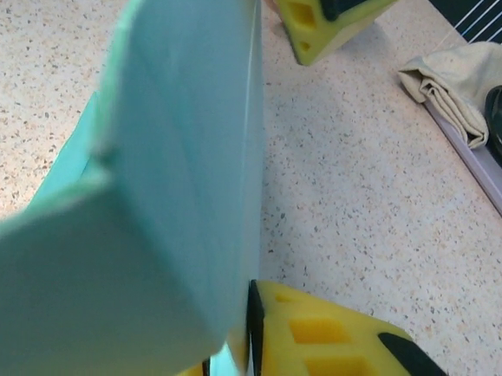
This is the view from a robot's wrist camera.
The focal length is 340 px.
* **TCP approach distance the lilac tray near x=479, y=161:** 24.3 centimeters
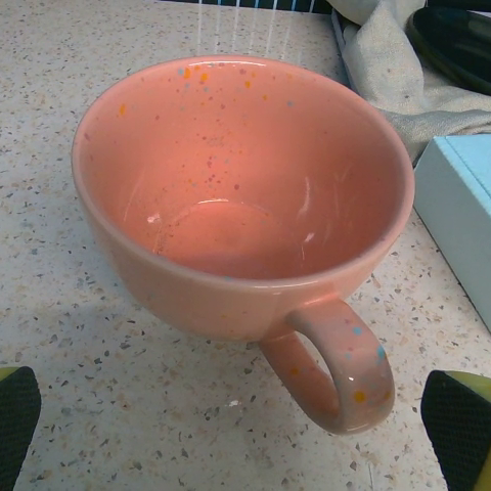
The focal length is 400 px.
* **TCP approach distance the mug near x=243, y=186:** 12.0 centimeters
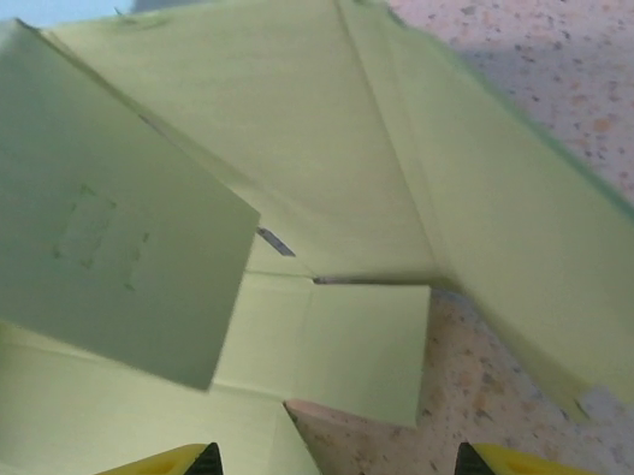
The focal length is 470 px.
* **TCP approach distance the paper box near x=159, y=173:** 0.8 centimeters
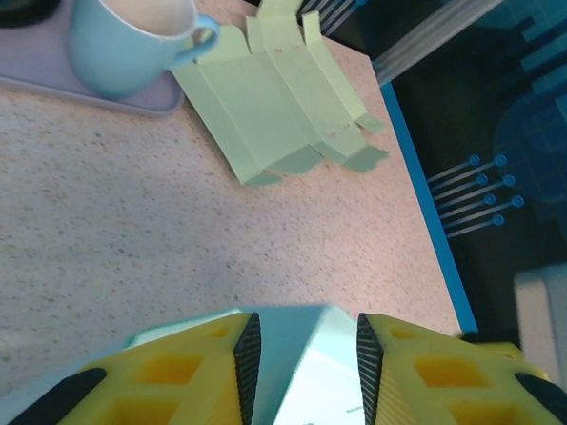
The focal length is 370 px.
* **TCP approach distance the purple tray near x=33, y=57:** 25.4 centimeters
